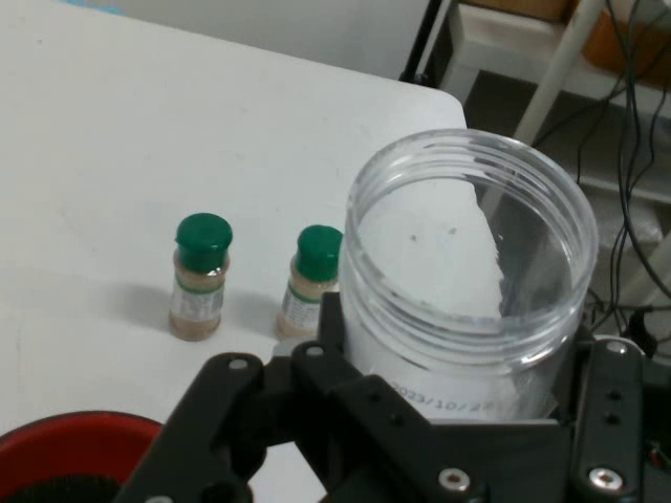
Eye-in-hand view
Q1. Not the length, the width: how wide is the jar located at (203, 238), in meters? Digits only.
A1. 0.033

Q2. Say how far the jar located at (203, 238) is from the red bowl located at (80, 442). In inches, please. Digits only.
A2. 5.5

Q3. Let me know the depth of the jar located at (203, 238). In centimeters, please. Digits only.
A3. 41.0

